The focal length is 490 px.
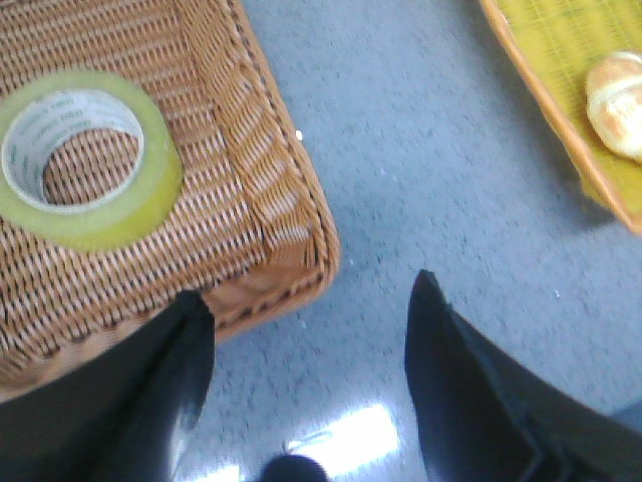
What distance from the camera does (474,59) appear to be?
42.8cm

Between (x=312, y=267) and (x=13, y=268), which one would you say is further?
(x=13, y=268)

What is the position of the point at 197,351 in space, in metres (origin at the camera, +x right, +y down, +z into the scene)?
(-0.026, 0.028, 0.104)

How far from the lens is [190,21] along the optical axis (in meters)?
0.38

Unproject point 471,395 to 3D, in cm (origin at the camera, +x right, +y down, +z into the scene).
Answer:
(2.6, 3.1, 8.6)

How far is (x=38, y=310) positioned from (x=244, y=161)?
166 mm

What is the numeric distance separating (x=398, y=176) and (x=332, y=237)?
0.12 m

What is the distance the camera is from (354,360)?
13.43 inches

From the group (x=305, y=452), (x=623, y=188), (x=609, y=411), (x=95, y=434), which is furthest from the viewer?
(x=623, y=188)

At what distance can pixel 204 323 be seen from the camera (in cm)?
10.8

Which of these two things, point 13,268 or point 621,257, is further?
point 621,257

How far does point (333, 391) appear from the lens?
33.4 cm

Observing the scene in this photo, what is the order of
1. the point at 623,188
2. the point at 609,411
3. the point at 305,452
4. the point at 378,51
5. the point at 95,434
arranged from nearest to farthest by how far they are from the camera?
the point at 95,434
the point at 305,452
the point at 609,411
the point at 623,188
the point at 378,51

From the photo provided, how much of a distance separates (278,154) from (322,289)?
0.10 meters

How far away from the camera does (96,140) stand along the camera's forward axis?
1.177 ft

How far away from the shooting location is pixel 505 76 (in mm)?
425

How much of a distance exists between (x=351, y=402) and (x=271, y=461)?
63mm

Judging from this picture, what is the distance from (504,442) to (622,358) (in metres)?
0.35

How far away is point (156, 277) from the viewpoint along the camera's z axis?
1.091 feet

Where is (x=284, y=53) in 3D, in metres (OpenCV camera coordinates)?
(-0.031, -0.138, 0.414)

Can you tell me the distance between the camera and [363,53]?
422 millimetres

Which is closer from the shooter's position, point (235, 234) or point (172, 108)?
point (235, 234)

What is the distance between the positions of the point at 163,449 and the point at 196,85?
333 mm
